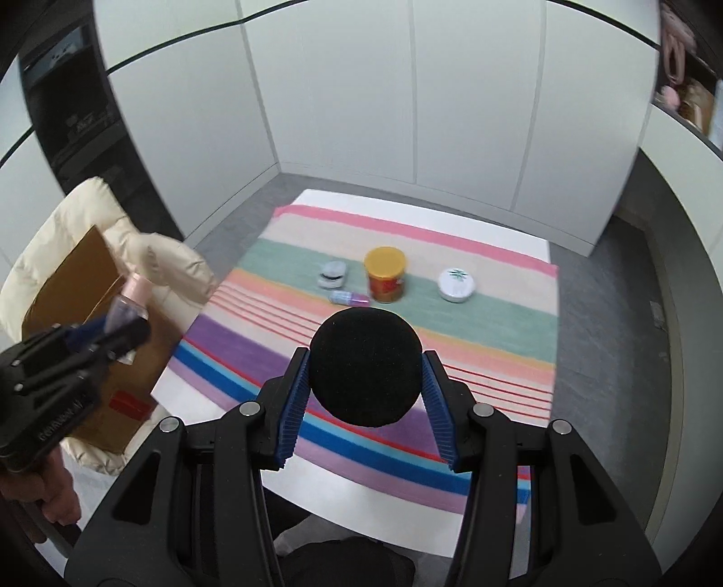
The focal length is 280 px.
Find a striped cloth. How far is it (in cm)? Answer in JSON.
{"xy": [495, 341], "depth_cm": 34.8}
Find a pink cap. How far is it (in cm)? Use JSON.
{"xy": [136, 288], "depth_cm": 14.5}
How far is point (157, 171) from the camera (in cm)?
92.0
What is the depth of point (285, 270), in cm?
46.6
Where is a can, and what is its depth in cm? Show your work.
Pixel: (385, 263)
Opposite edges: (385, 246), (385, 302)
Apparent size = 302 - 246 = 56 px
Real size: about 8.0 cm
Distance from the camera = focal length * real size / apparent size = 280 * 8.0 / 56 = 40.0 cm
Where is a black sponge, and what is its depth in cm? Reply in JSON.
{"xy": [365, 359], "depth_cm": 11.6}
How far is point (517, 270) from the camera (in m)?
0.419
